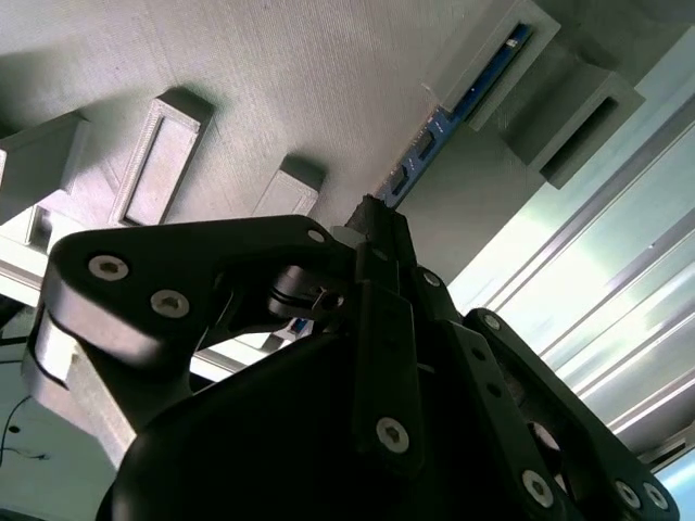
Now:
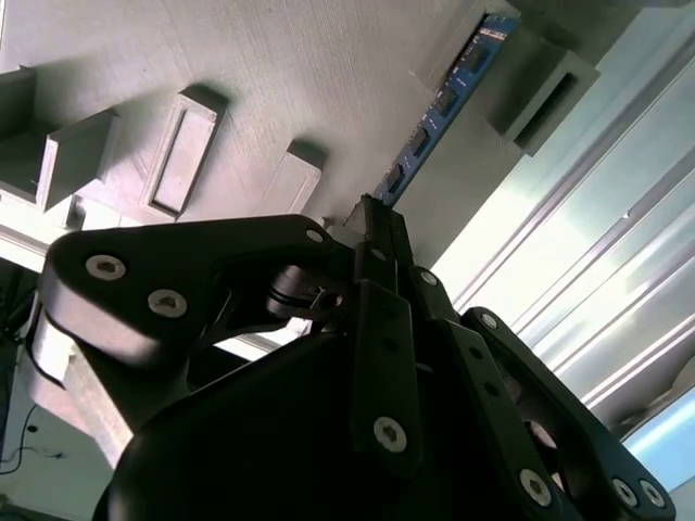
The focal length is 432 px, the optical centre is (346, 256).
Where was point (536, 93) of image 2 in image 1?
[570, 117]
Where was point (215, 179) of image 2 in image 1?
[197, 195]
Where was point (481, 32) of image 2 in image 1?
[509, 43]
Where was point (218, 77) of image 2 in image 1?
[203, 81]
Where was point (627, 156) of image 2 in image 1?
[656, 186]
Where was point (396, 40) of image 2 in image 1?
[410, 48]
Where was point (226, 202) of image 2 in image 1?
hidden
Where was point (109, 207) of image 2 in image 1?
[75, 222]
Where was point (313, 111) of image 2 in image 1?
[311, 124]
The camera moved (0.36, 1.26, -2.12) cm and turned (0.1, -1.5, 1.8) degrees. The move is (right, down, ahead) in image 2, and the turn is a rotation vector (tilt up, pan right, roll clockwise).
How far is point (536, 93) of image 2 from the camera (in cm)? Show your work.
Match in image 1: (570, 117)
Lens distortion: small
Corrected for the turn = (570, 117) rotated by (-0.1, 1.5, -1.8) degrees = (580, 109)
Shift in x = 580 - 536 = 44 px
Pixels from centre = 580 - 346 = 234 px
Depth = (focal length · move right - pixels from centre · move ahead) / shift = (432 · 0.36 - 234 · (-2.12)) / 44 = (155.52 - (-496.08)) / 44 = 651.6 / 44 = 14.8 cm
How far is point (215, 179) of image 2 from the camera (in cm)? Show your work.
Match in image 1: (197, 195)
Lens distortion: small
Corrected for the turn = (197, 195) rotated by (-0.1, 1.5, -1.8) degrees = (208, 201)
Shift in y = 201 - 179 = 22 px
Pixels from centre = 201 - 256 = -55 px
Depth = (focal length · move down - pixels from centre · move ahead) / shift = (432 · 1.26 - (-55) · (-2.12)) / 22 = (544.32 - 116.6) / 22 = 427.72 / 22 = 19.4 cm
